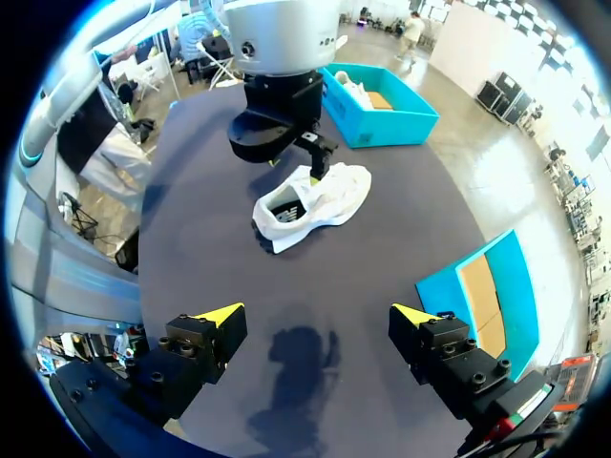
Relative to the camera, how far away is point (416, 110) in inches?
21.76

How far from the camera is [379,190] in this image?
0.50m

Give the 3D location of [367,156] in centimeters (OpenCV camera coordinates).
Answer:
(14.0, -22.9, 54.3)

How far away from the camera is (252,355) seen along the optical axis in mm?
326

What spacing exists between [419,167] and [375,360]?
0.56 metres

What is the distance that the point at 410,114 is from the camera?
45.6 cm

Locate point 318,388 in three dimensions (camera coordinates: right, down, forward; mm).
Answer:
(-1, 305, 312)

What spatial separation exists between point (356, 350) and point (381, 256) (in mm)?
211

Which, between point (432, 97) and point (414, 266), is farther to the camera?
point (432, 97)

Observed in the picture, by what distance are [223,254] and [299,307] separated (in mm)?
195

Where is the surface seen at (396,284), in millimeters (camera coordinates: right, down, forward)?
(170, 110, 409)

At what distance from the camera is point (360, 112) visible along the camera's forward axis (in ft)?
1.41

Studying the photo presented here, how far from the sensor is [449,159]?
179.0 cm

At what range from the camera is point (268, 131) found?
176 millimetres

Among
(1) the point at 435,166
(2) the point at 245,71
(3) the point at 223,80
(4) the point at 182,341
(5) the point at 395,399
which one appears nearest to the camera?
(4) the point at 182,341

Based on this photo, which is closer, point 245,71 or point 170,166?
point 245,71

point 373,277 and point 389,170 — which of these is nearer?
point 373,277

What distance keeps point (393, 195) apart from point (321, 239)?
23.4cm

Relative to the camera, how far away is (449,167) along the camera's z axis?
1.74m

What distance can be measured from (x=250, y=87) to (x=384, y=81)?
2.535 ft

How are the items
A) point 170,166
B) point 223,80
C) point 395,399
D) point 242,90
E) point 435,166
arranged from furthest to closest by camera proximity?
point 223,80, point 242,90, point 435,166, point 170,166, point 395,399

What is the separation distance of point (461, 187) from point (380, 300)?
1.94 meters

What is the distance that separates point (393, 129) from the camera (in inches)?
19.78
